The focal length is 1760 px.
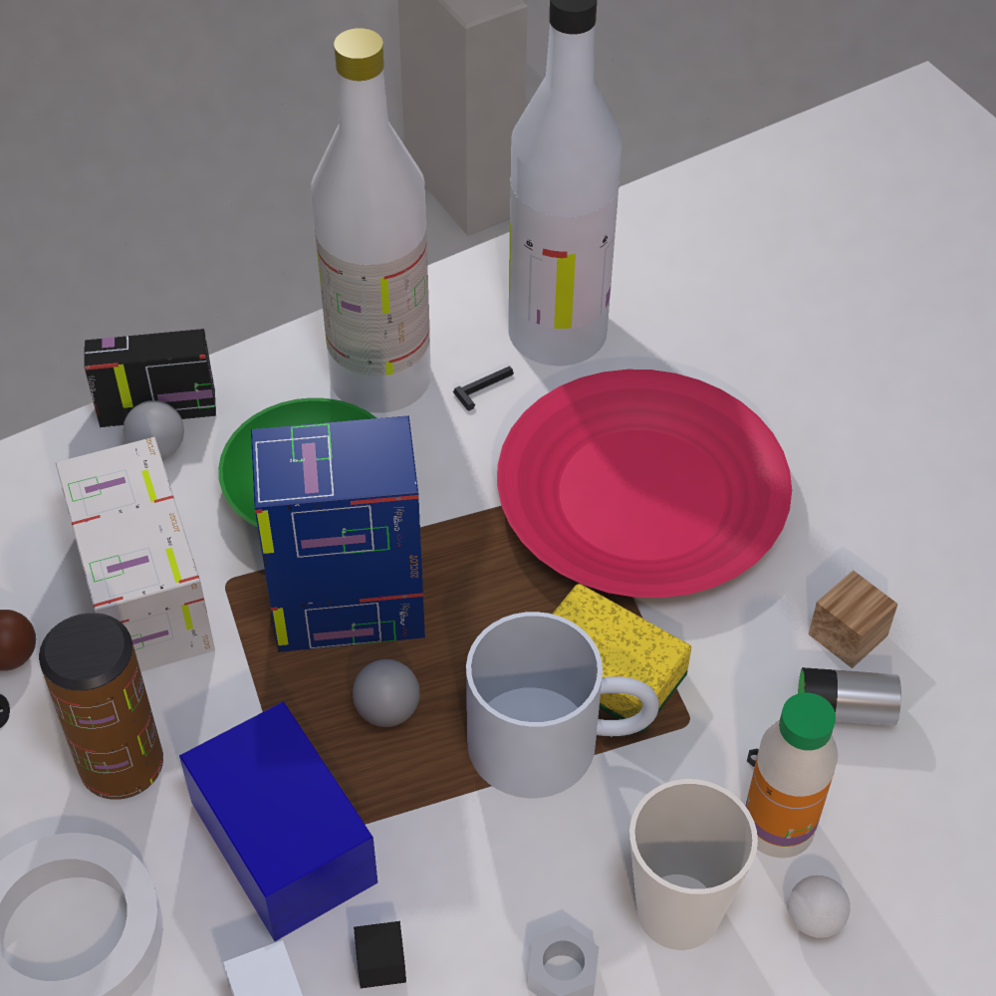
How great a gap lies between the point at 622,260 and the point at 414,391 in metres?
0.220

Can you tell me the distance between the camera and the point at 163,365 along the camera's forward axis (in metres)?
1.242

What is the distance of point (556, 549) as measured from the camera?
3.931 ft

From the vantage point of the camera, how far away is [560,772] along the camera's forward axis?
107.8 cm

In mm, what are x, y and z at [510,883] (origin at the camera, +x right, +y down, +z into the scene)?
(7, 233, 1060)

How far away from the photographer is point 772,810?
1033 mm

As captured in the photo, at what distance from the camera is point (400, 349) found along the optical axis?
124.8 cm

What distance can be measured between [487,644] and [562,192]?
321 millimetres

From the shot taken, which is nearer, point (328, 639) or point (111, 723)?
point (111, 723)

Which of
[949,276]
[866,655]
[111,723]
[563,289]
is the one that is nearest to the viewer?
[111,723]

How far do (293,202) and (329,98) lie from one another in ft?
0.831

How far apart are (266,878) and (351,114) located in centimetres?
47.3

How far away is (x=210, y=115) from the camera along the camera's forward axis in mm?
2815

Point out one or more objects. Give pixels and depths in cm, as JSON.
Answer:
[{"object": "cup", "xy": [688, 855], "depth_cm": 104.5}, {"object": "box", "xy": [340, 532], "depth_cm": 106.9}]

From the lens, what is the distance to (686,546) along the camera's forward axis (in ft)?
3.984

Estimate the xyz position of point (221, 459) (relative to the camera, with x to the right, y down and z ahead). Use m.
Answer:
(-0.194, -0.027, 1.234)

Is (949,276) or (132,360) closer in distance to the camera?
(132,360)

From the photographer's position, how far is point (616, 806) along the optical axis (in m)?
1.093
